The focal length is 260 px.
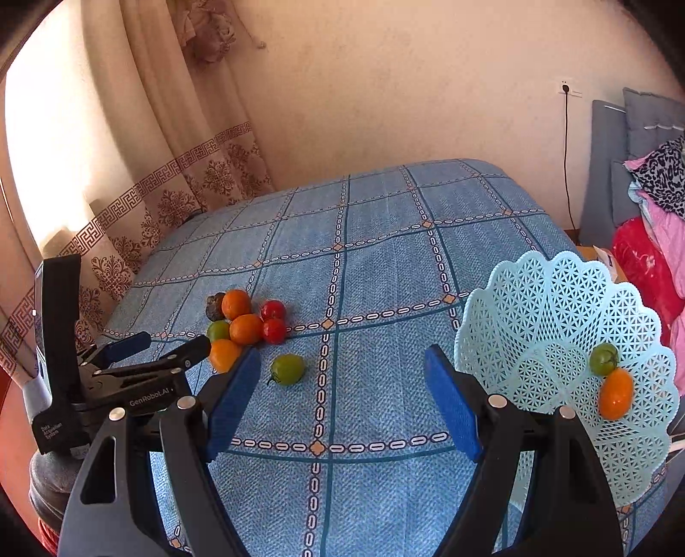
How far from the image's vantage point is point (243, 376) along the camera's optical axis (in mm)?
97

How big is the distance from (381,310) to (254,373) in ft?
0.582

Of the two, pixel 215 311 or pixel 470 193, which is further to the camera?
pixel 470 193

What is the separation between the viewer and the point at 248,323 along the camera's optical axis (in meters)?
0.264

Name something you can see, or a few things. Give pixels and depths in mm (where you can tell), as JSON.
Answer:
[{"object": "pale blue lattice basket", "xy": [535, 300], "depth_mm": 184}, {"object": "lone green tomato", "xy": [288, 369], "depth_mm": 221}, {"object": "orange fruit", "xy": [615, 393]}]

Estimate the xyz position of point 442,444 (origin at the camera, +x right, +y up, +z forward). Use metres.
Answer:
(0.076, -0.121, 0.157)

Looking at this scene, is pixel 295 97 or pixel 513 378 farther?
pixel 295 97

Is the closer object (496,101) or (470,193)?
(470,193)

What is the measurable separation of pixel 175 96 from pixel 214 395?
0.933 m

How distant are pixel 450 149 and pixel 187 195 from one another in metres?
1.060

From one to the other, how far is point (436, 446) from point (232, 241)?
452 mm

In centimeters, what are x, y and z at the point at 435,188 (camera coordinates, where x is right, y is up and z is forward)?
(16.2, 15.7, 40.7)

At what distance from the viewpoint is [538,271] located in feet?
0.595

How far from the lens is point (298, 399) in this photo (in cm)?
21.9

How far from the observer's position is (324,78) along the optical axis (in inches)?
33.76

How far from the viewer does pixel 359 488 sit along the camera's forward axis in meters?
0.150

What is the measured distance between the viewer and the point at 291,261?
37.4 centimetres

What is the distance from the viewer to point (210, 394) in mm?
78
